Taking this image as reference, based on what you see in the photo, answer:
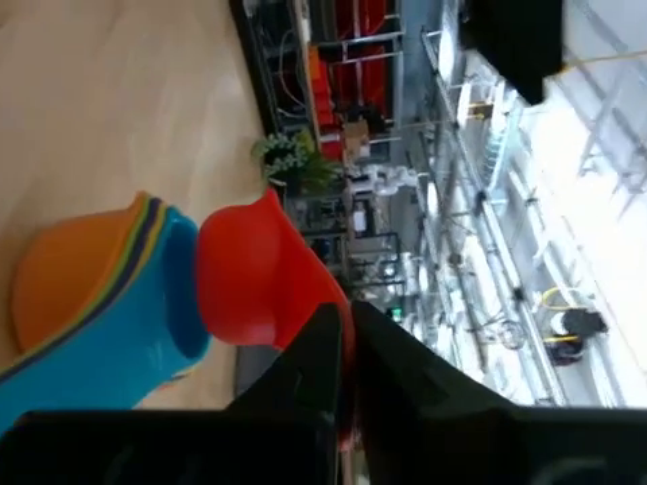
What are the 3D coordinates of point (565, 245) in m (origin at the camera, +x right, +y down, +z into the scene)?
(2.219, 0.033, 4.136)

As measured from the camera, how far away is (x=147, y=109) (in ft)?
1.013

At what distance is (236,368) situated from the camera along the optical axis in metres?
0.456

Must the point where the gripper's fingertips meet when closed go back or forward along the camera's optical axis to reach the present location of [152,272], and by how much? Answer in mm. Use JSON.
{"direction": "forward", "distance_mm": 47}

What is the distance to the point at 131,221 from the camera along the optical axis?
170 millimetres

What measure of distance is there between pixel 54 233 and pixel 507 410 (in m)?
0.191

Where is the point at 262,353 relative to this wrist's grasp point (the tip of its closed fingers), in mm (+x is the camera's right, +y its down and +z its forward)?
(-70, 100, 353)

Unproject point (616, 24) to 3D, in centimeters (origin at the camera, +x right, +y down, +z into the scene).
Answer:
(217.0, -161.6, 335.9)

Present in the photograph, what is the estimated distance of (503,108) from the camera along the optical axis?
4.733 metres

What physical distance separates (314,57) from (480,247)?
9.291ft

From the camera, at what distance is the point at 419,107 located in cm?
507.2

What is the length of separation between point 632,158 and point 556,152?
866 millimetres

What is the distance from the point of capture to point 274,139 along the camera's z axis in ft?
2.286

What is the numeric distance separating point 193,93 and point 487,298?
488.7cm

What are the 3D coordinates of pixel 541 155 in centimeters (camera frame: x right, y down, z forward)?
(212.9, -85.2, 440.4)

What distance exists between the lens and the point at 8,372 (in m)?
0.106

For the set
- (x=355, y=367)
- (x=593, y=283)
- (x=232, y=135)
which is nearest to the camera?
(x=355, y=367)

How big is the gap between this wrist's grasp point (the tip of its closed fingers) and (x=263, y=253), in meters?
0.039

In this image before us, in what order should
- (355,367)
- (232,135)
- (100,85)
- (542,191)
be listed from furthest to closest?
(542,191), (232,135), (100,85), (355,367)

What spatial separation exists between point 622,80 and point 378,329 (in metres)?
4.140

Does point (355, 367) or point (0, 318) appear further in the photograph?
point (0, 318)

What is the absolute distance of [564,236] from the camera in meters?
4.141

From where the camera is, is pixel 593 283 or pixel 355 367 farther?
pixel 593 283

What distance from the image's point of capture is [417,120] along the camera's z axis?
16.757 ft

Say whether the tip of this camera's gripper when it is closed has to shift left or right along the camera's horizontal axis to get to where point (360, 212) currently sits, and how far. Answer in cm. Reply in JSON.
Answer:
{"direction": "right", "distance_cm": 32.9}

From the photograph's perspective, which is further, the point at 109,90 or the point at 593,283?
the point at 593,283

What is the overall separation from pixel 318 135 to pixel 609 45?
7.563ft
